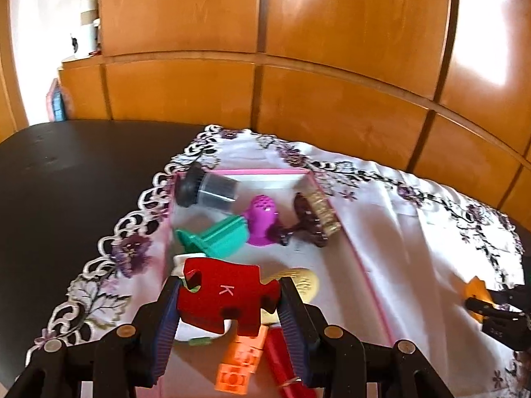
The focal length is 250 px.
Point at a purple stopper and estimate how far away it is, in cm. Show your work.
Position in the image: (263, 222)
Endpoints: (257, 195), (265, 246)
Apparent span = sqrt((265 - 257)^2 + (246 - 195)^2) = 52 px
Actual span: about 5.7 cm
Distance = focal length * actual span / apparent span = 250 * 5.7 / 52 = 27.4 cm
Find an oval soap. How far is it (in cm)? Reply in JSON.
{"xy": [302, 282], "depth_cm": 21.1}
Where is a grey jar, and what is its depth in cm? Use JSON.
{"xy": [207, 192], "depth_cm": 28.8}
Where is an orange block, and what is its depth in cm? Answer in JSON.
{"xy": [240, 361], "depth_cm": 16.0}
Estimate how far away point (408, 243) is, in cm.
29.2
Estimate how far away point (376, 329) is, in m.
0.184
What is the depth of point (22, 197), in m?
0.344
